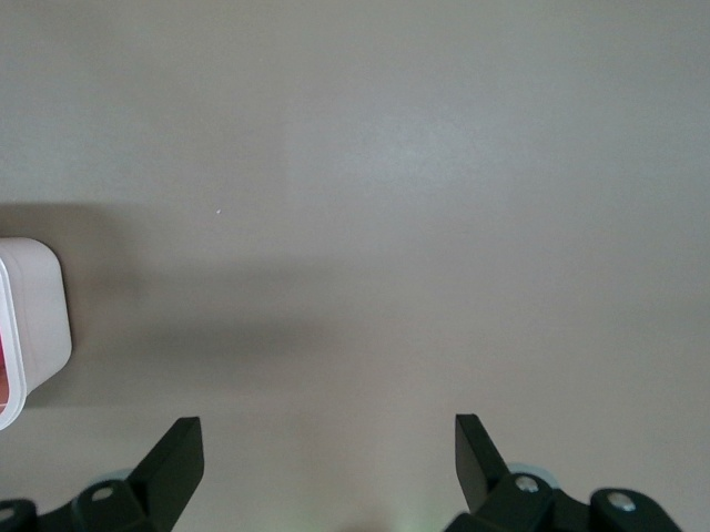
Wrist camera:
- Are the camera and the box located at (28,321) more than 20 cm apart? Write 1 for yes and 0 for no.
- 1
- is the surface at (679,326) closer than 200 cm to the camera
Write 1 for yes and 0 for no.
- 1
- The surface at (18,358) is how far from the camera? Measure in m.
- 0.475 m.
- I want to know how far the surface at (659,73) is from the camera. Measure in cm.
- 58.3 cm.
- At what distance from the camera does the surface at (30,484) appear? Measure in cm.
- 65.2 cm.
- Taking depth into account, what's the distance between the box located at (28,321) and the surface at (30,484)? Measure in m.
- 0.329 m.
